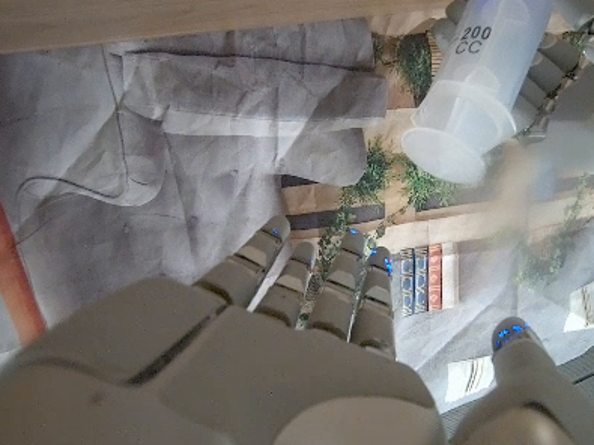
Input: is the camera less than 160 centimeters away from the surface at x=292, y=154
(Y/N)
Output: Y
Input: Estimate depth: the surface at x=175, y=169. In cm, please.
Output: 60.2 centimeters or so.
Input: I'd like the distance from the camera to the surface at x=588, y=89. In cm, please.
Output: That's 19.9 centimeters.
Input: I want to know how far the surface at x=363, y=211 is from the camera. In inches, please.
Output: The surface at x=363, y=211 sits about 24.9 inches away.
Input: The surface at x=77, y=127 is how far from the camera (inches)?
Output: Its depth is about 23.0 inches.
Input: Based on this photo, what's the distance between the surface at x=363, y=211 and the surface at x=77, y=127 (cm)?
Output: My estimate is 46.9 centimeters.
